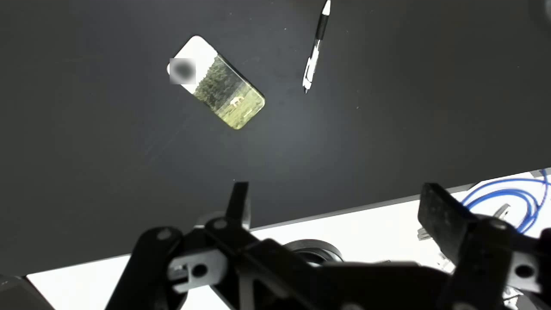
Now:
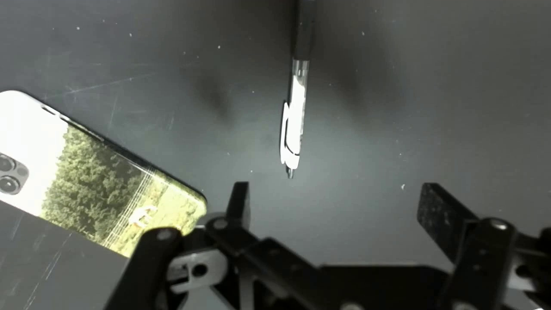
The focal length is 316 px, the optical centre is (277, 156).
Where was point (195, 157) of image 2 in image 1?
[265, 77]
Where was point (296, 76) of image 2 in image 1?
[315, 46]
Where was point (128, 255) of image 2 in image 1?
[225, 120]
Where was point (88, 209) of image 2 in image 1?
[214, 94]
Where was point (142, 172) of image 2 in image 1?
[241, 80]
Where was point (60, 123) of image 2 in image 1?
[214, 52]
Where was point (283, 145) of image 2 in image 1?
[305, 77]
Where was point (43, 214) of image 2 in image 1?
[195, 93]
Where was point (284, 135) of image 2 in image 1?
[306, 72]
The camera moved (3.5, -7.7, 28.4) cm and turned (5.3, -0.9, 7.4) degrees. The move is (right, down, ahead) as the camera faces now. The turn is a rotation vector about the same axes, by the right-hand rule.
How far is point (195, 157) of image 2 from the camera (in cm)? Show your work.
Same point in image 1: (265, 77)
Lens distortion: small
With the camera's turn undone = (265, 77) rotated by (-5.3, 0.9, -7.4) degrees = (262, 109)
Shift in x = 262 - 195 = 67 px
Pixels from centre = 262 - 277 = -15 px
Depth = (focal length * move right - pixels from centre * move ahead) / shift = (316 * 3.5 - (-15) * 28.4) / 67 = (1106 - (-426)) / 67 = 1532 / 67 = 22.9 cm
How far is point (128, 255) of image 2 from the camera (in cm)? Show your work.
Same point in image 1: (225, 120)
Lens distortion: small
With the camera's turn undone = (225, 120) rotated by (-5.3, 0.9, -7.4) degrees = (228, 156)
Shift in x = 228 - 128 = 100 px
Pixels from centre = 228 - 277 = -49 px
Depth = (focal length * move right - pixels from centre * move ahead) / shift = (316 * 3.5 - (-49) * 28.4) / 100 = (1106 - (-1391.6)) / 100 = 2497.6 / 100 = 25.0 cm
